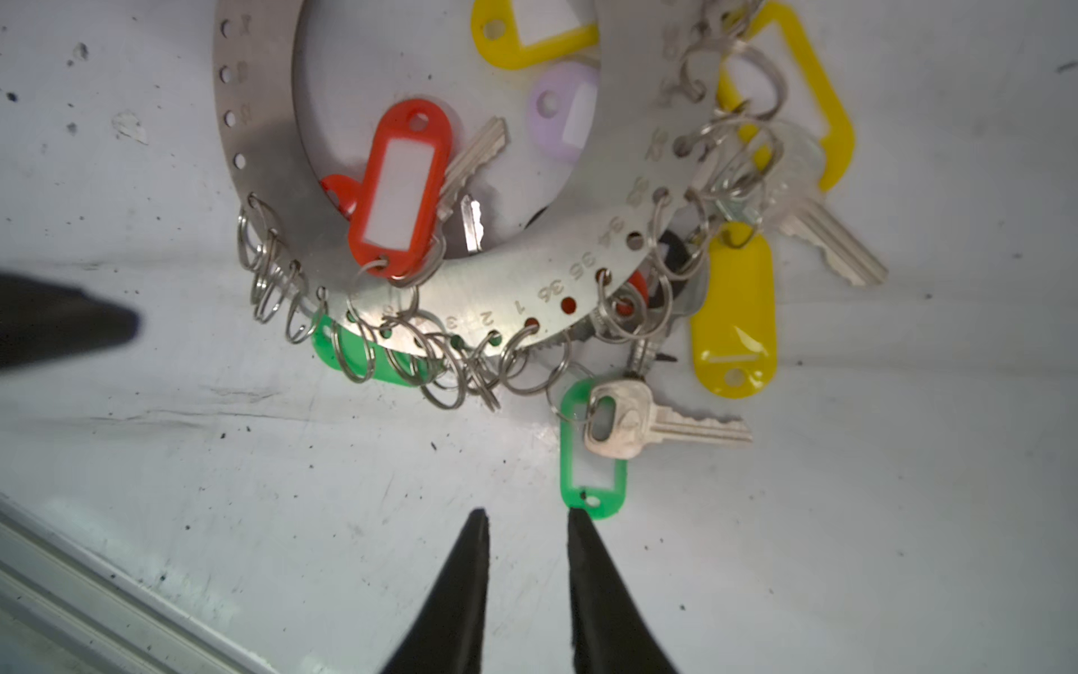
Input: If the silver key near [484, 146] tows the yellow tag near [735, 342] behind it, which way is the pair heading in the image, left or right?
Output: left
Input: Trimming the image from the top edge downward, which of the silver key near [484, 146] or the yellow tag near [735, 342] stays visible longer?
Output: the yellow tag
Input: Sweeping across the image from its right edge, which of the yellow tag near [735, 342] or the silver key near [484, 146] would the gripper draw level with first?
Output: the yellow tag
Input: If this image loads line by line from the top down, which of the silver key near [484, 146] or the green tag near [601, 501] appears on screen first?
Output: the silver key
